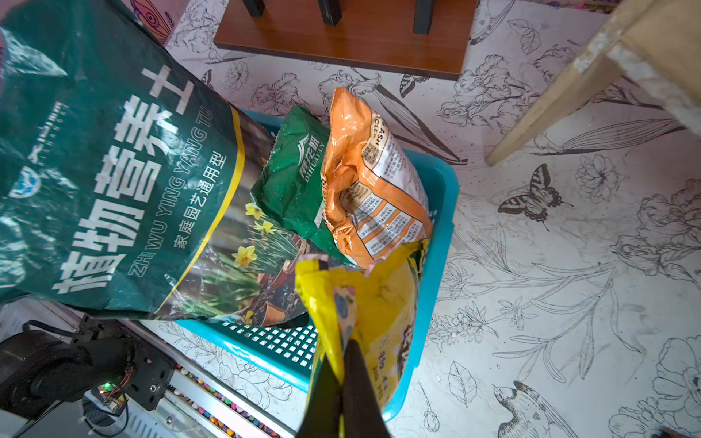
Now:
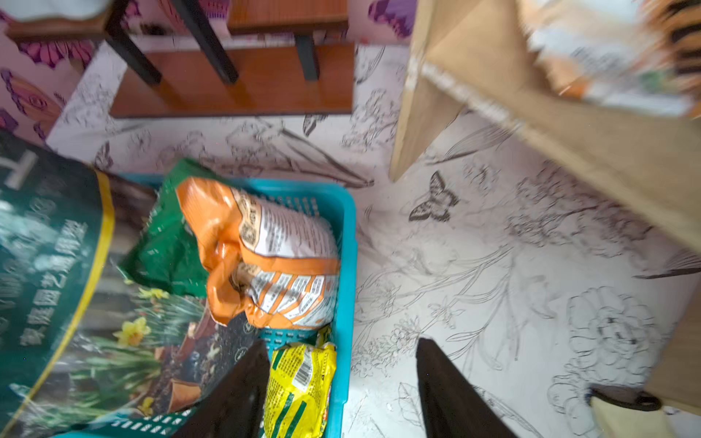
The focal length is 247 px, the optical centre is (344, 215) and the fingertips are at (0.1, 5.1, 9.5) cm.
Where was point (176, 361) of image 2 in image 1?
[271, 288]
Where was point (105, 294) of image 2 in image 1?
[230, 219]
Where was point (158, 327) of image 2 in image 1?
[262, 257]
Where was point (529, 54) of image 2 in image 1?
out of view
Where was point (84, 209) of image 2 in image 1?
[225, 143]
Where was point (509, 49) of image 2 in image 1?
out of view
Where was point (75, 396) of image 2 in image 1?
[203, 295]
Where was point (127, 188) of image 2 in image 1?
[251, 127]
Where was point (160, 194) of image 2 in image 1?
[278, 137]
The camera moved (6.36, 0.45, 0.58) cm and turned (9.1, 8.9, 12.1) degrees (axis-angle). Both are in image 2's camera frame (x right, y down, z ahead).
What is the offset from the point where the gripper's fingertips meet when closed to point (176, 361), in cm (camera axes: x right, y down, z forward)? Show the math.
In image 1: (271, 288)
Lens distortion: small
With the camera's turn undone = (271, 288) rotated by (-9.1, -8.9, -12.1) degrees = (244, 359)
Parallax in x = 244 - 176 = 68 px
Pixels from centre = 244 - 344 = -100 px
Depth = (focal length × move right - pixels from centre × move ahead) / parallax = (247 × 6.36 - (-100) × 0.58) / 68 = (1570.92 - (-58)) / 68 = 1628.92 / 68 = 24.0 cm
Right of the camera ≈ -16.4 cm
Down from the camera ≈ 13.4 cm
From the fingertips = (right, down, depth) - fingertips = (-16.4, 13.4, 24.0) - (0.1, 5.1, 9.5) = (-16.5, 8.3, 14.5) cm
Would the fingertips close on that exact spot? no
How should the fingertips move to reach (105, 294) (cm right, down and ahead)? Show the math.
In image 1: (230, 219)
Lens distortion: small
With the camera's turn undone = (230, 219) rotated by (-9.1, -8.9, -12.1) degrees = (184, 292)
Parallax in x = 184 - 105 = 79 px
Pixels from centre = 184 - 344 = -160 px
Depth = (focal length × move right - pixels from centre × move ahead) / parallax = (247 × 6.36 - (-160) × 0.58) / 79 = (1570.92 - (-92.8)) / 79 = 1663.72 / 79 = 21.1 cm
Right of the camera ≈ -20.5 cm
Down from the camera ≈ 6.3 cm
From the fingertips = (right, down, depth) - fingertips = (-20.5, 6.3, 21.1) - (0.1, 5.1, 9.5) = (-20.6, 1.2, 11.6) cm
Would the fingertips close on that exact spot? no
